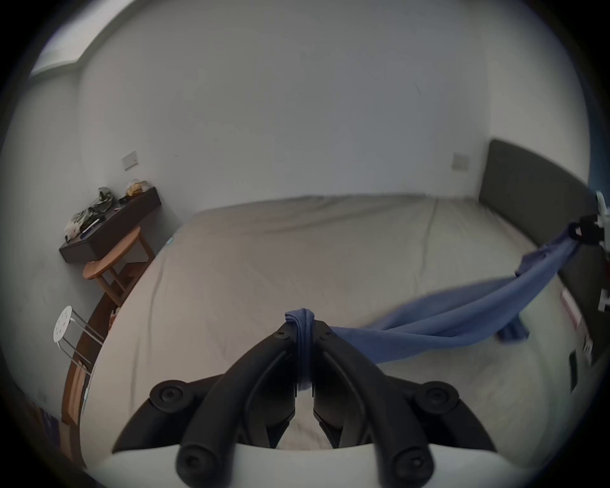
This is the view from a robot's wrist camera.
Which sits closer to the camera, point <315, 95> or point <443, 260>, in this frame?
Point <443, 260>
Which sits closer to the camera, point <183, 277> or point <206, 159>, in this frame?
Point <183, 277>
Which sits closer to the camera, point <423, 318> or point <311, 290>, in this frame?
Point <423, 318>
